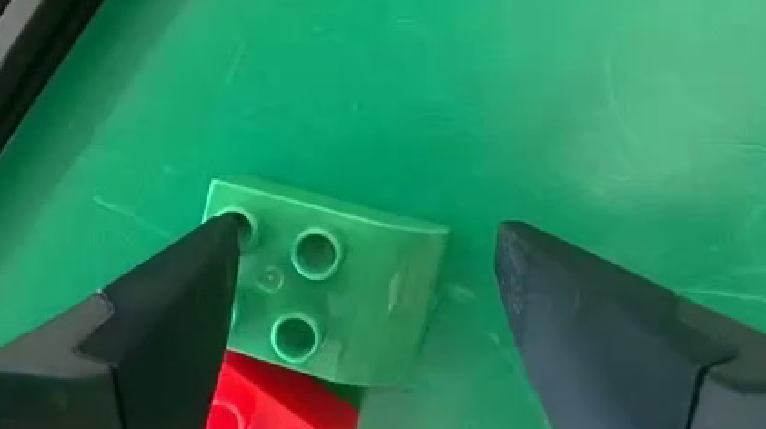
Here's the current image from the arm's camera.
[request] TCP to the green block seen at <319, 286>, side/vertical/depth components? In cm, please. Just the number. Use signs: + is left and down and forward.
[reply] (+0.9, +0.5, -0.5)
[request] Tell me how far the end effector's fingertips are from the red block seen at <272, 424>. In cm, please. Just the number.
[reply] 3.9
